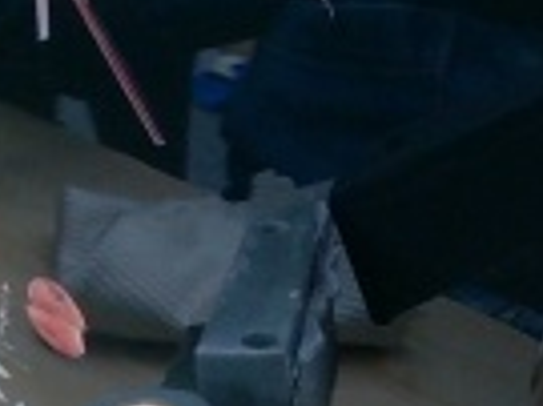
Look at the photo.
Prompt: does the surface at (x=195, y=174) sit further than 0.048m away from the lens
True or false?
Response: true

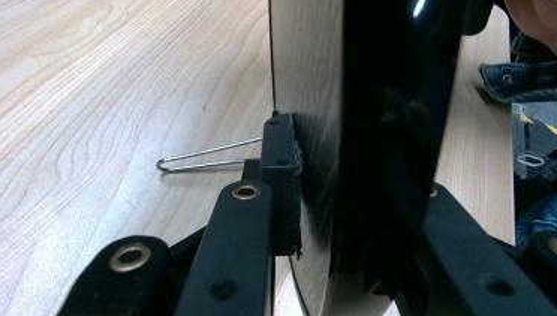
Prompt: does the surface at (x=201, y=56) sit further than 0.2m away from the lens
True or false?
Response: true

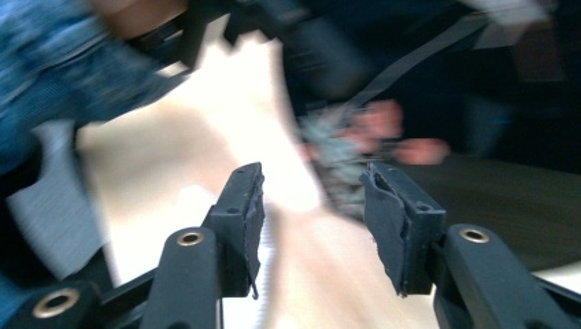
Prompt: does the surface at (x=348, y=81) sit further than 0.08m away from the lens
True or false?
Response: true

